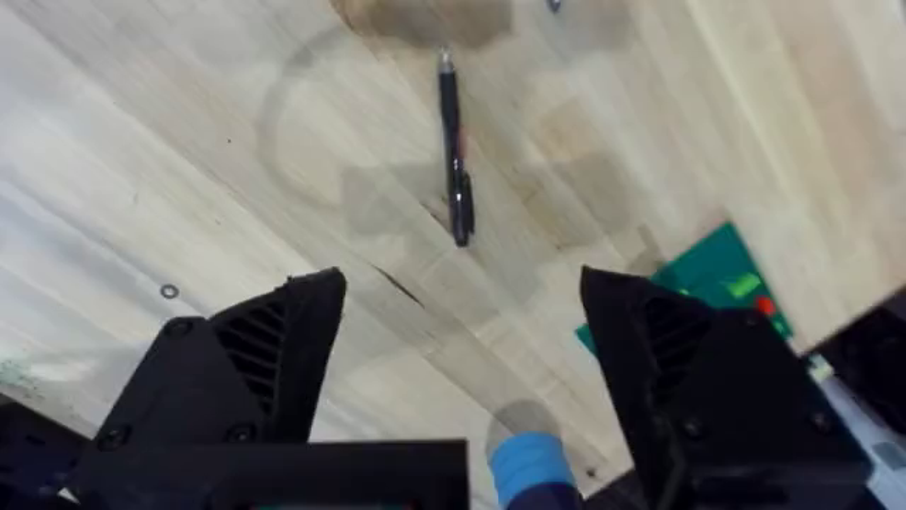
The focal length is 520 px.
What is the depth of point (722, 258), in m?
0.441
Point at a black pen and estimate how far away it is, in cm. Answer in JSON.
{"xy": [453, 149], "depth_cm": 35.9}
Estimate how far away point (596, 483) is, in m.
0.553
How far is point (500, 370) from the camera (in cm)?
45.9
